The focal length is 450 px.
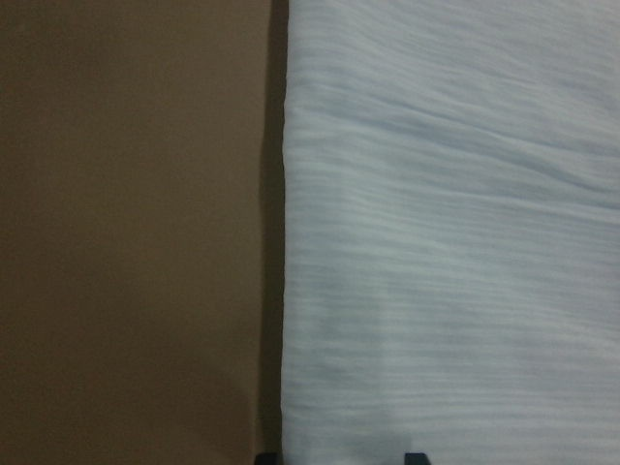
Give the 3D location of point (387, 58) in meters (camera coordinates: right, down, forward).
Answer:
(0.031, -0.072, 0.183)

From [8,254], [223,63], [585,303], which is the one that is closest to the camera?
[8,254]

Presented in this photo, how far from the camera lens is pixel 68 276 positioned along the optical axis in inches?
5.91

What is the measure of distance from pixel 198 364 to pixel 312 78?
11.3 centimetres

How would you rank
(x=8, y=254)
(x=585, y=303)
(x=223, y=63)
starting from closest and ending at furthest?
(x=8, y=254), (x=223, y=63), (x=585, y=303)

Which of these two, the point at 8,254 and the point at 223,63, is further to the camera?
the point at 223,63

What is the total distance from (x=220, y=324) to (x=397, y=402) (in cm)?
6.9

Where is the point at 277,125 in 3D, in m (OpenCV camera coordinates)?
(-0.013, -0.042, 0.173)

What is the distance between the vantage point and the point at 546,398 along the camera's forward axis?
0.179 meters

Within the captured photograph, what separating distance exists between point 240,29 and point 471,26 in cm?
9.9

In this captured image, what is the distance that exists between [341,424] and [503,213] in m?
0.107

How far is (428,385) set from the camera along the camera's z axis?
0.166 meters

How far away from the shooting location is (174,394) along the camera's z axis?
154 millimetres

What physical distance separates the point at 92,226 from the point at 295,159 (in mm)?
74

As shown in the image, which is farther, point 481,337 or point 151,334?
point 481,337

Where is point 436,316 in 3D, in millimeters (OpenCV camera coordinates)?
(48, 31, 171)

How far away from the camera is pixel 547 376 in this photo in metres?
0.180

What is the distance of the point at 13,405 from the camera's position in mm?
142

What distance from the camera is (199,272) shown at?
16.0 cm

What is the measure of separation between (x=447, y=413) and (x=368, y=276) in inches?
2.31

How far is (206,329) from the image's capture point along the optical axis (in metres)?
0.158

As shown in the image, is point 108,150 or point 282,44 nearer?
point 108,150

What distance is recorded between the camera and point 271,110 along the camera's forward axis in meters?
0.173
